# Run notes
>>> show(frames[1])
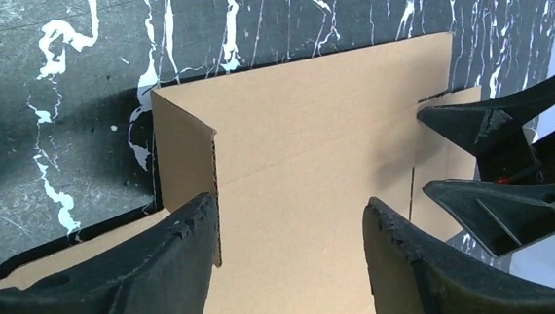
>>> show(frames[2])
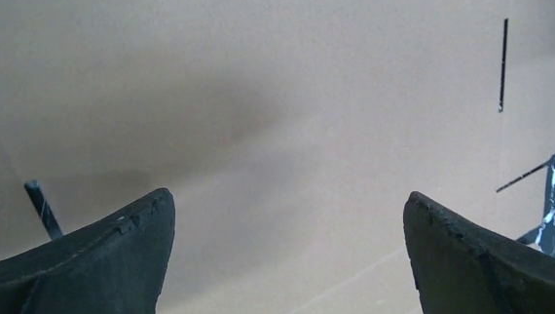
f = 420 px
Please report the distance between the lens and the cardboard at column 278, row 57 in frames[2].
17.8 centimeters

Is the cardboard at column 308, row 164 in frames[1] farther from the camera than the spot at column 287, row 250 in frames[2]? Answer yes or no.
Yes

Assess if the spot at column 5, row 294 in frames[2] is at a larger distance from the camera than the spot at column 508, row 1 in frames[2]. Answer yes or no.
No

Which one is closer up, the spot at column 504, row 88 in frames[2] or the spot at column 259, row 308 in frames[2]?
The spot at column 259, row 308 in frames[2]

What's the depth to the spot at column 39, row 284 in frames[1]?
7.5 centimeters

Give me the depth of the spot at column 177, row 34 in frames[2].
15.5 centimeters

